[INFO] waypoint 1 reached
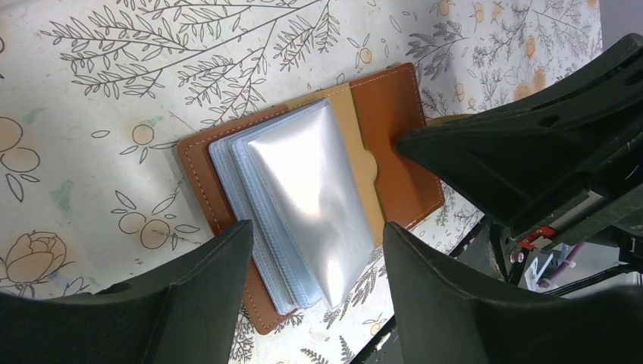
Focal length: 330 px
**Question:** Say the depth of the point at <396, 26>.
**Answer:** 20.9 cm

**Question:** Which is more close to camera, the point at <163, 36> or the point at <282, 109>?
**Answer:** the point at <163, 36>

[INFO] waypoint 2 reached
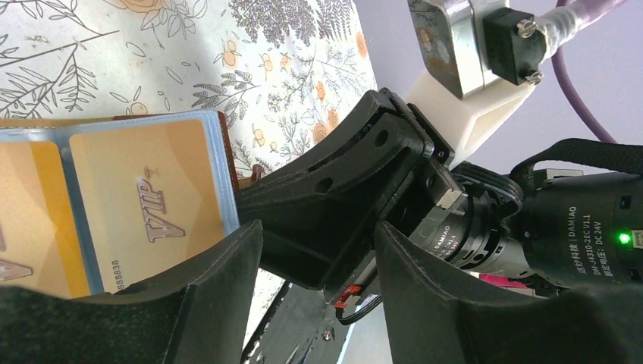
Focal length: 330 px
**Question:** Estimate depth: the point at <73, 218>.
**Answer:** 13.3 cm

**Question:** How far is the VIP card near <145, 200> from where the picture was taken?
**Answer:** 14.2 cm

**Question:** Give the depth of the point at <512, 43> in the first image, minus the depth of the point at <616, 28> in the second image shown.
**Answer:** -13.6 cm

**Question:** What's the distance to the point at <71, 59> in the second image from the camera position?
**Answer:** 14.8 cm

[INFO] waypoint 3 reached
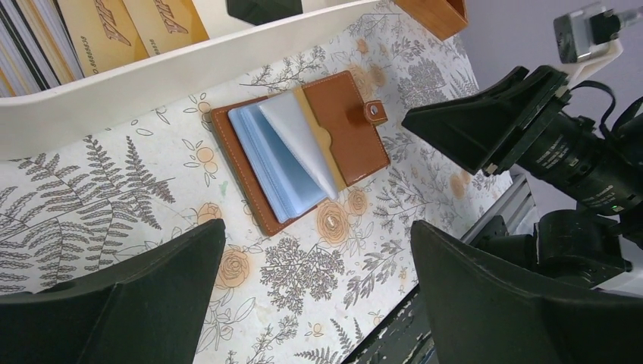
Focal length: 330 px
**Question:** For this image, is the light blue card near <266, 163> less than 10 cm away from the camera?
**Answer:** nope

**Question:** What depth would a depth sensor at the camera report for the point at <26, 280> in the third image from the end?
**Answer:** 11.5 cm

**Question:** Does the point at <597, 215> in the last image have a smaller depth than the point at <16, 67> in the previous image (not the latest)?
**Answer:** nope

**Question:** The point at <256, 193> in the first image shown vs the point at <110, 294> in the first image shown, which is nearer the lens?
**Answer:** the point at <110, 294> in the first image shown

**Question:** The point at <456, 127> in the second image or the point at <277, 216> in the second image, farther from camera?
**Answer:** the point at <277, 216> in the second image

